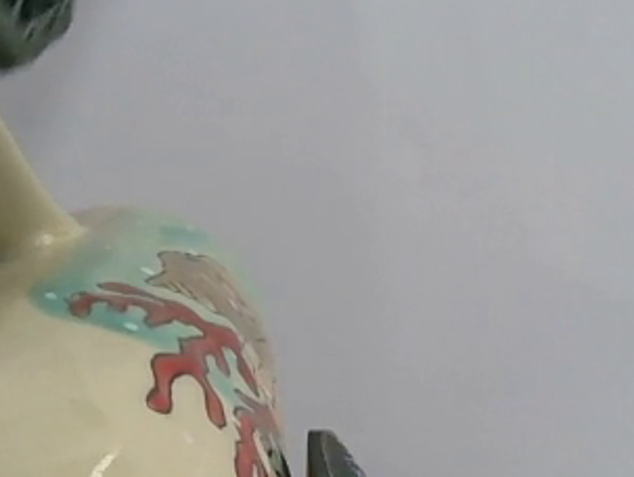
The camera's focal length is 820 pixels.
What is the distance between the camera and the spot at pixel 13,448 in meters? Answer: 0.079
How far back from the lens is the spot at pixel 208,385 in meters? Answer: 0.111
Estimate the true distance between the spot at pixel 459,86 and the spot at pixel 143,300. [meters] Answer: 0.657
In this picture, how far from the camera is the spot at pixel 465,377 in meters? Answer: 0.688
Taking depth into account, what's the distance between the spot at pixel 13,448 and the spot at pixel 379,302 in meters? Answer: 0.634
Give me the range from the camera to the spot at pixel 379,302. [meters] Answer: 0.706
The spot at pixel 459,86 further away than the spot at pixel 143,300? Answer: yes
